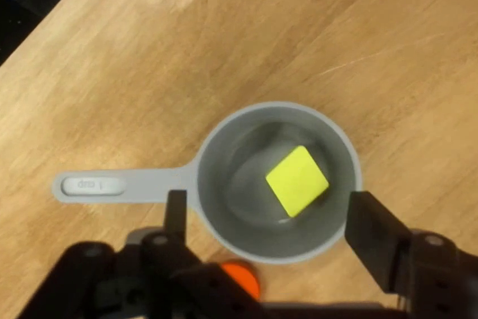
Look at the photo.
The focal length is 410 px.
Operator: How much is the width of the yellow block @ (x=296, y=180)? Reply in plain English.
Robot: Looks like 1.1 inches.
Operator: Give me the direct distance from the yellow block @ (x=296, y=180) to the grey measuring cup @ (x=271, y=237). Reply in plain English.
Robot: Somewhere around 1.5 inches.
